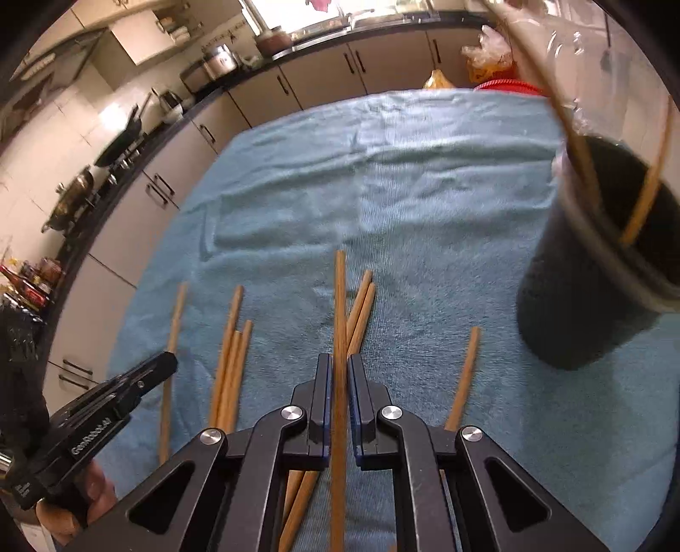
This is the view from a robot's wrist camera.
How far away from the viewer does the spot at 500,229 sit, in millimeters? Digits only.
Answer: 157
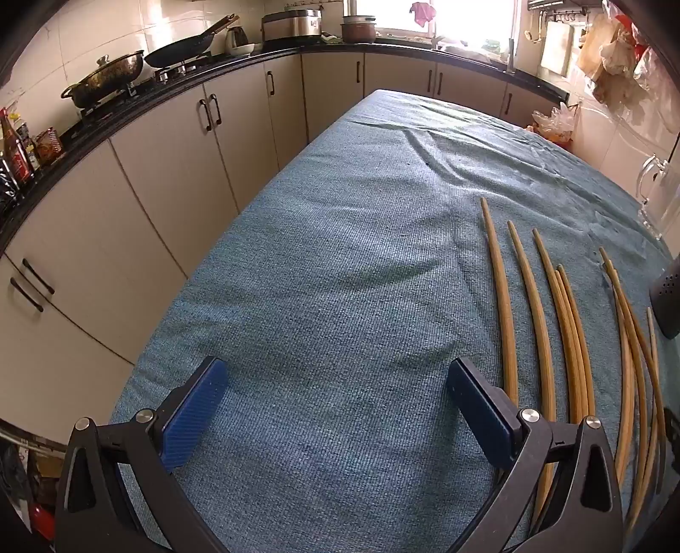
How far away from the viewer does the spot at 493,238 sit, in millimeters? Digits only.
Answer: 151
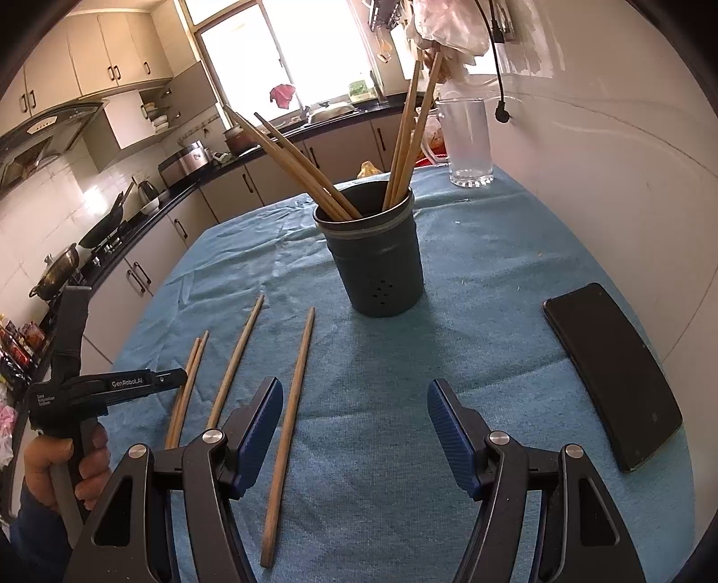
How far away from the viewer does the spot at 211,217 sit, in millimeters? Digits only.
Answer: 1512
